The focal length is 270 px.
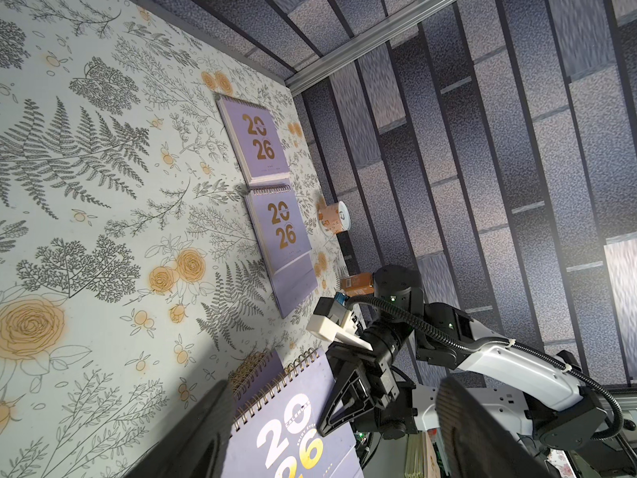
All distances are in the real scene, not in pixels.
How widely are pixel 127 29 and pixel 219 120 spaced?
14.6 cm

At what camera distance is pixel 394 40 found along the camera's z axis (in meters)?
0.690

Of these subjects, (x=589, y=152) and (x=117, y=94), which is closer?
(x=117, y=94)

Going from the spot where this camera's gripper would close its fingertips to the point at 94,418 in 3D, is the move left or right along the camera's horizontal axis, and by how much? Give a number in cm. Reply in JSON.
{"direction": "left", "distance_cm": 18.6}

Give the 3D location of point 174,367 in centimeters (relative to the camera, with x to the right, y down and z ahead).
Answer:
(-15.2, 12.8, 29.5)

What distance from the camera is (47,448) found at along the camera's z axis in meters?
0.203

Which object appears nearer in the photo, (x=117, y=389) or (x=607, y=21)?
(x=117, y=389)

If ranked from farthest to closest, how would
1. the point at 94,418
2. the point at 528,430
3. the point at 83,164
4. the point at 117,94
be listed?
1. the point at 528,430
2. the point at 117,94
3. the point at 83,164
4. the point at 94,418

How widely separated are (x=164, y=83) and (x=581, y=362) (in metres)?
1.071

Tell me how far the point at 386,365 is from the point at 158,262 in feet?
0.975

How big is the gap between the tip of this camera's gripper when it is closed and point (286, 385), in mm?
240

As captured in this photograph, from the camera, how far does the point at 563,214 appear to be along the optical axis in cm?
61.7

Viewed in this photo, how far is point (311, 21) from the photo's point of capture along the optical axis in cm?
58.9

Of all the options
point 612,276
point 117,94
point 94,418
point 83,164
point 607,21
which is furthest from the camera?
point 612,276

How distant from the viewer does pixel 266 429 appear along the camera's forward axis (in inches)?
11.15

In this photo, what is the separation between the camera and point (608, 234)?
59.0 centimetres

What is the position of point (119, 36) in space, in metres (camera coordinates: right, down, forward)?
(-0.235, -0.224, 0.330)

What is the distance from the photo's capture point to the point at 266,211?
481 mm

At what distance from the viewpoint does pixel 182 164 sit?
36.8 centimetres

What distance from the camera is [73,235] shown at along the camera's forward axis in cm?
24.8

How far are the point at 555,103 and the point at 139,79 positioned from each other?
0.808 meters

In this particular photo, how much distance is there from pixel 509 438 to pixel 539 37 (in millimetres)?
830

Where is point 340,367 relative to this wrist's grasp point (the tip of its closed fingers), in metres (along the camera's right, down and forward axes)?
(0.026, 0.112, 0.265)

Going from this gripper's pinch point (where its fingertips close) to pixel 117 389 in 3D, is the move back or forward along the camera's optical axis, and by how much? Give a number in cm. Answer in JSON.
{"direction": "forward", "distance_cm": 15.1}

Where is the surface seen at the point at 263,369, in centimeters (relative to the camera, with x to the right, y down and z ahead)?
(-6.9, 15.6, 35.0)

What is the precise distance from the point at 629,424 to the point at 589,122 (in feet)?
2.310

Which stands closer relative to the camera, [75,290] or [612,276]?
[75,290]
